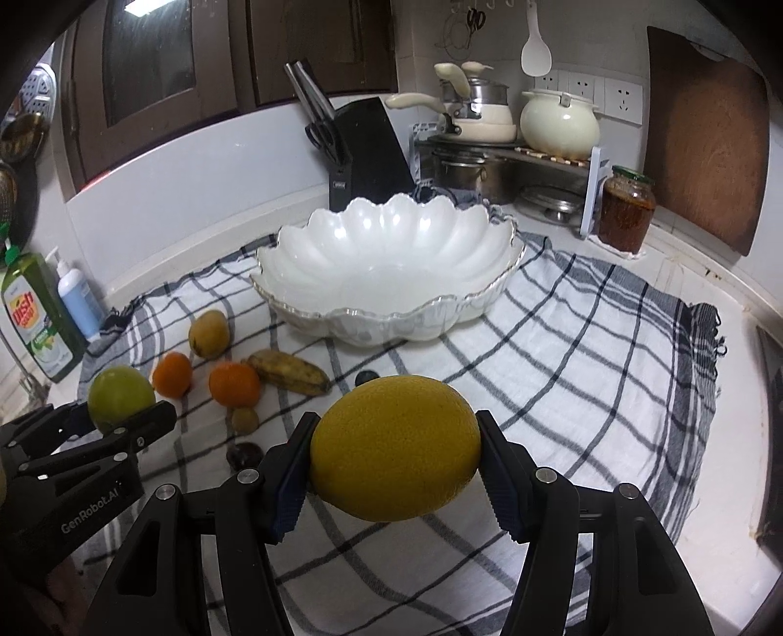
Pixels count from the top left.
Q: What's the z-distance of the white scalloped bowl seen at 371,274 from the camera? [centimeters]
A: Its depth is about 36.8 cm.
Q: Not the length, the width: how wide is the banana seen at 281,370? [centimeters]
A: Probably around 2.8 cm.
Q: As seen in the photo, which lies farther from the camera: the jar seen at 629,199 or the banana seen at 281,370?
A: Probably the jar.
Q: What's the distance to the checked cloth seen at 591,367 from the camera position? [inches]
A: I'd say 9.3 in.
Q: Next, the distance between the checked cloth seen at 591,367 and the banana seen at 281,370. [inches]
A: They're about 10.8 in apart.
